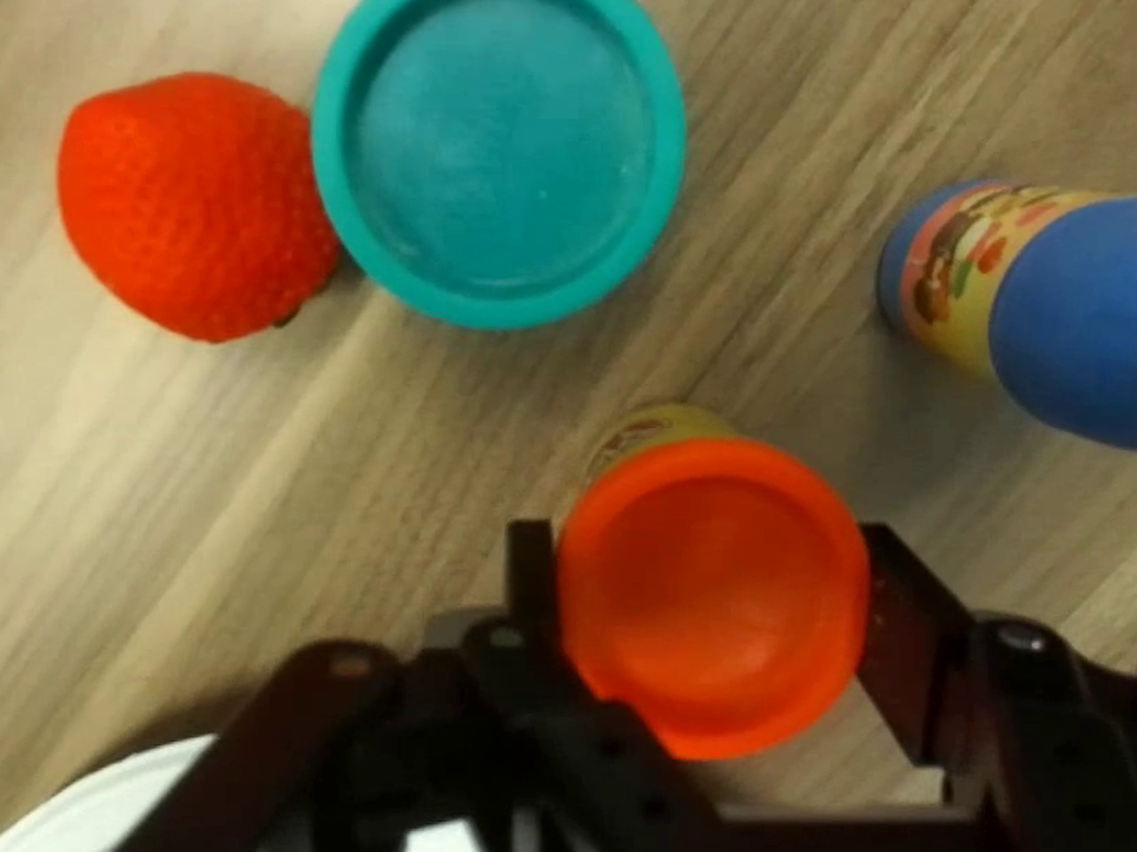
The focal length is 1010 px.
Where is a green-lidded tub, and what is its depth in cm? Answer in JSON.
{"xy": [499, 137], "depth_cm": 13.9}
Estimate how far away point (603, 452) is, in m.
0.197
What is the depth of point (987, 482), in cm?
20.6
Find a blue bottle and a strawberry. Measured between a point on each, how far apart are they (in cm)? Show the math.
Blue bottle: pixel (1134, 322), depth ≈ 12.0 cm
Strawberry: pixel (195, 205), depth ≈ 15.1 cm
Difference in the image plane ≈ 12.3 cm
Depth difference = 15.1 - 12.0 = 3.1 cm
Straight-line distance = √(difference in the image plane² + depth difference²) = √(12.3² + 3.1²) = 12.7 cm
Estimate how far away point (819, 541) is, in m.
0.152
